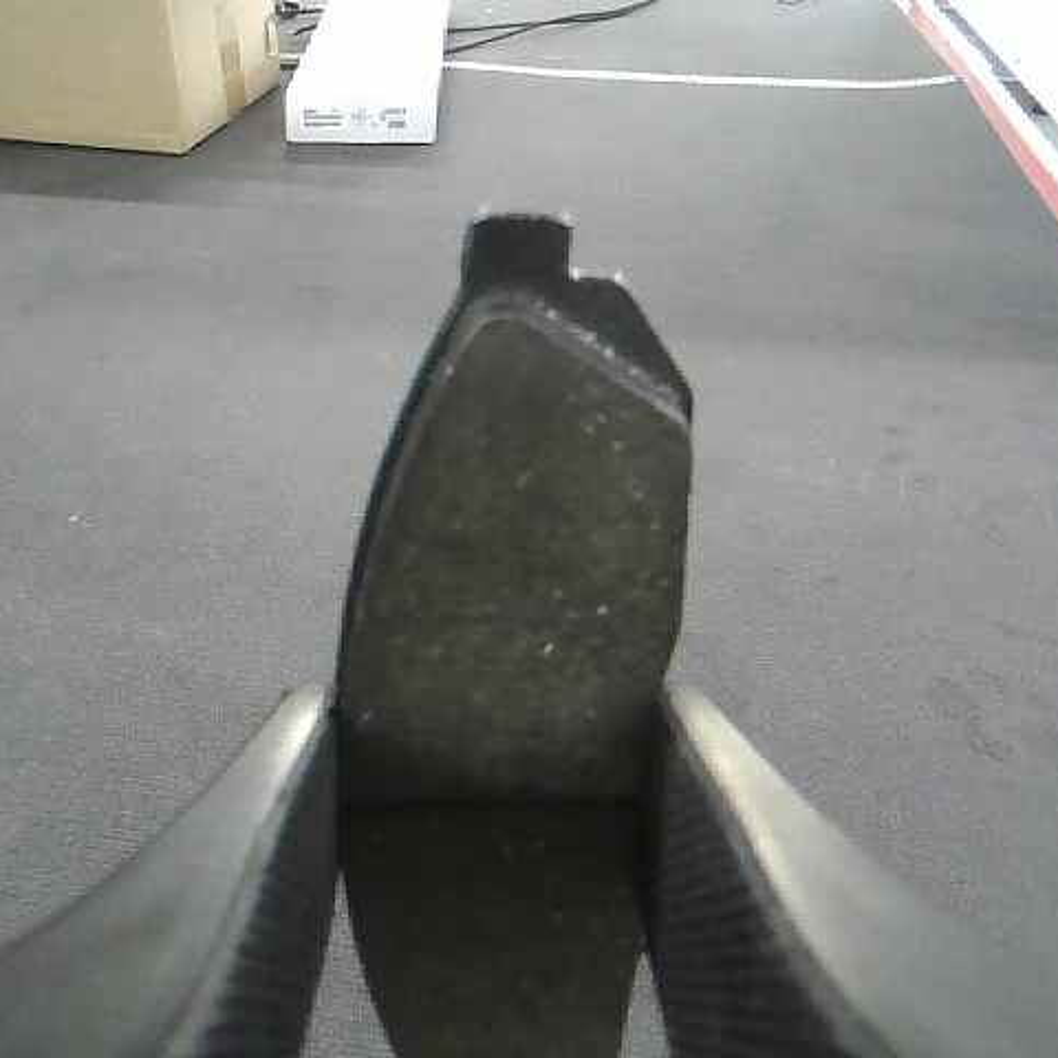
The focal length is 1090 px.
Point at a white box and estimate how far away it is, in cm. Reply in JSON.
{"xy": [371, 76], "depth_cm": 104.3}
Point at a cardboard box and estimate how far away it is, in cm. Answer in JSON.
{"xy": [31, 67], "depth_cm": 96.9}
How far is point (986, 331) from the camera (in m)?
0.725
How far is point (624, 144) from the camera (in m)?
1.035
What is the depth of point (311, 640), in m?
0.480
